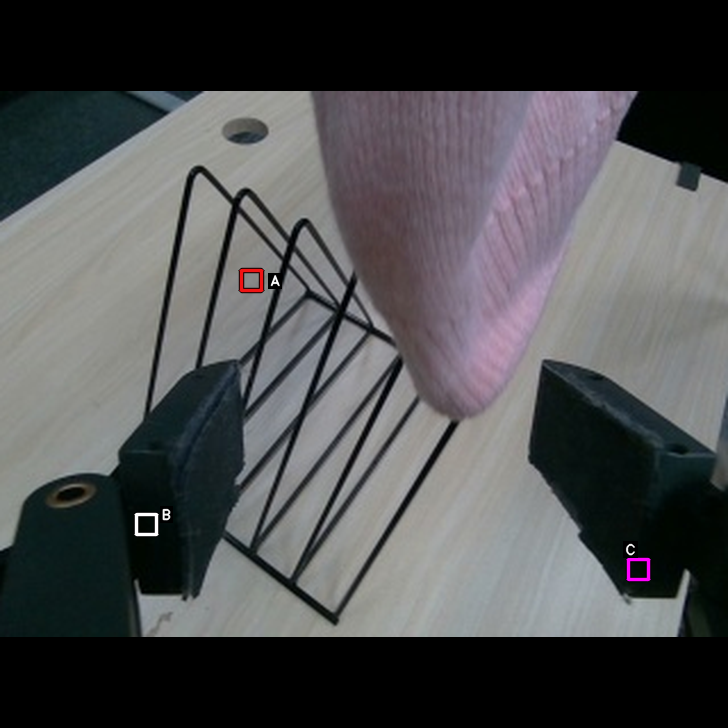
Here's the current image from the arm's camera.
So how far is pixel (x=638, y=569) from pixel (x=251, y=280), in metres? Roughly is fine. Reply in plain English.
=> That's roughly 0.39 m.
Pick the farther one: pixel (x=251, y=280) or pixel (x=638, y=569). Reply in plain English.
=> Pixel (x=251, y=280) is further away.
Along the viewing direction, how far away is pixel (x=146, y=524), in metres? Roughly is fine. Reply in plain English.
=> 0.07 m.
